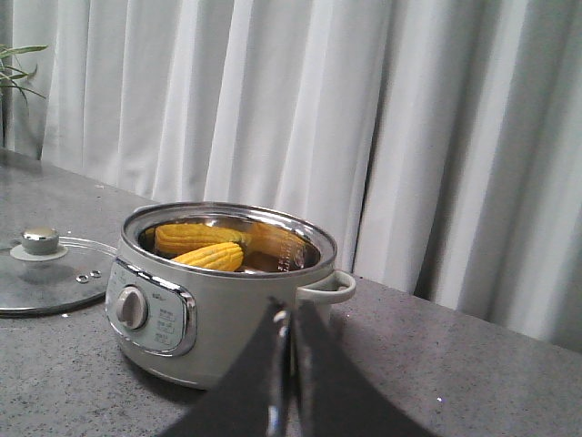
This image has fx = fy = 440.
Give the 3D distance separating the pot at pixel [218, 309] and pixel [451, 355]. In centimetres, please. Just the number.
34.4

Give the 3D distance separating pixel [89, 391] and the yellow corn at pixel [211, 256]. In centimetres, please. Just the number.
17.8

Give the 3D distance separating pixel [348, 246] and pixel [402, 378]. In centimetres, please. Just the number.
32.6

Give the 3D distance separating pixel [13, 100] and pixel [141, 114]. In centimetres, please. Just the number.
50.6

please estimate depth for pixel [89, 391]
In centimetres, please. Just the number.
41.9

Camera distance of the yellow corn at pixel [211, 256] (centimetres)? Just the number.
51.5

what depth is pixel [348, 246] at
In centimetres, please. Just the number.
81.6

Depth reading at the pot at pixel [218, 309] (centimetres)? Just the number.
39.7

